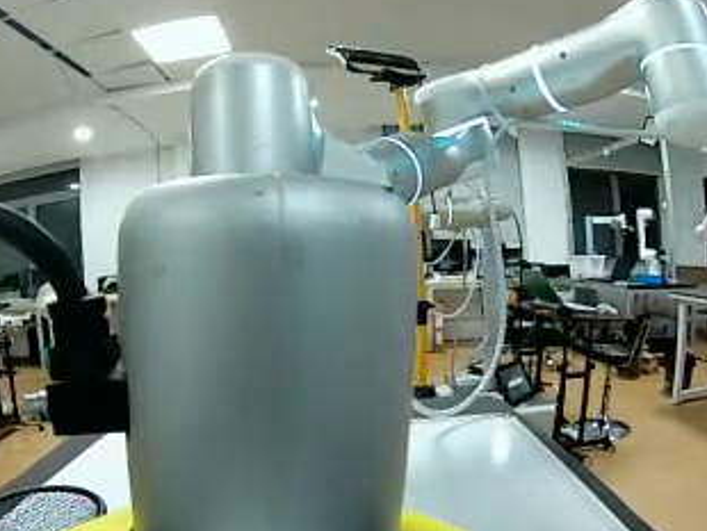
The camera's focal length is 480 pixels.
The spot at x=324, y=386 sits 0.2 feet from the camera.
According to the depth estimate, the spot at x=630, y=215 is 16.7 feet from the camera.
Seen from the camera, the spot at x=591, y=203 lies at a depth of 16.7 feet.
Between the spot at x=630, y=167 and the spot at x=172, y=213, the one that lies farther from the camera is the spot at x=630, y=167.
